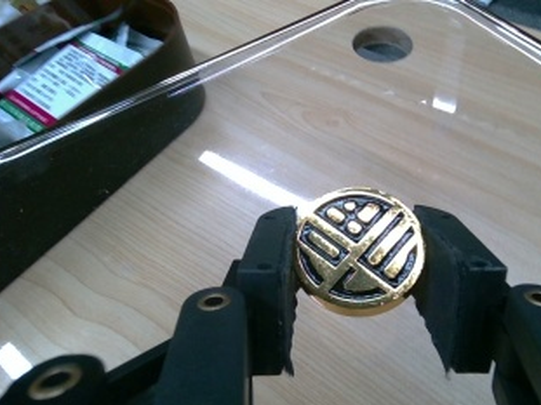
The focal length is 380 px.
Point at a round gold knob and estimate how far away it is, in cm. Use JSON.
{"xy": [359, 259], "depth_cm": 7.9}
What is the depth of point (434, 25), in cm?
33.0
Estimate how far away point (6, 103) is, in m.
0.223
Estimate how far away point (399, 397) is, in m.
0.177
